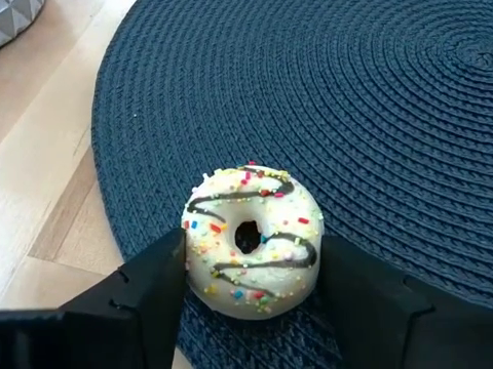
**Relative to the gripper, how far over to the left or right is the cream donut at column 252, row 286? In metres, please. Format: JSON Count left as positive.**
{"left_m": 0.002}

